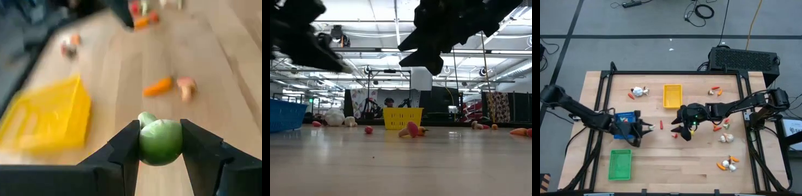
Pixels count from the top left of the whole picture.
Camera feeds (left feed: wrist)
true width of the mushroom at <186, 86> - 23 millimetres
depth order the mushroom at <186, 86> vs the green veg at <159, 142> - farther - The mushroom
